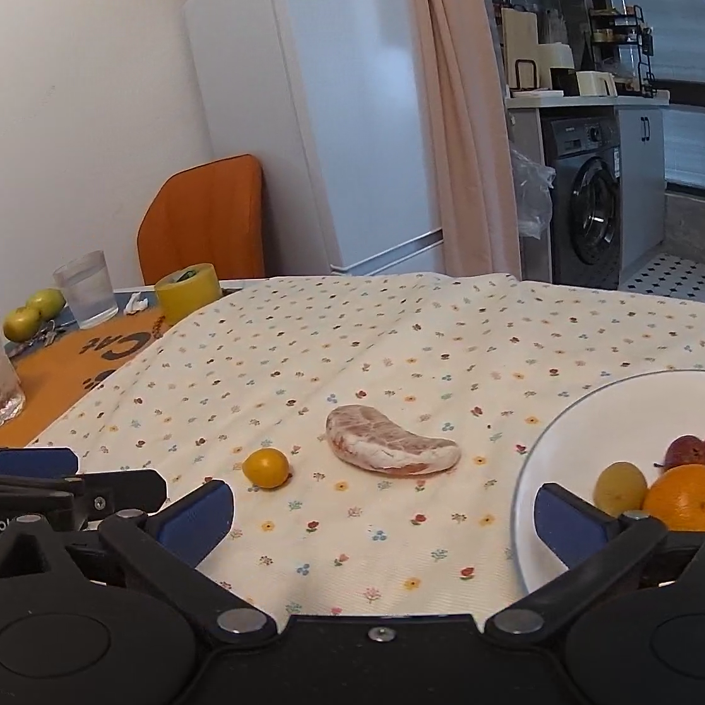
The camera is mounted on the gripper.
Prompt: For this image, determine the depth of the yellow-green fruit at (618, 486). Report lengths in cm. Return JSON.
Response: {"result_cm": 19.3}

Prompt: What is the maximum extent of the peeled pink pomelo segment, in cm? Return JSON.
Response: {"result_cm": 7.8}

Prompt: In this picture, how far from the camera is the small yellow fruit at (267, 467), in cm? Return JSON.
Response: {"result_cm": 26.3}

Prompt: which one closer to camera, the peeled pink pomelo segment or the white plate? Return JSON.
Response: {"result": "white plate"}

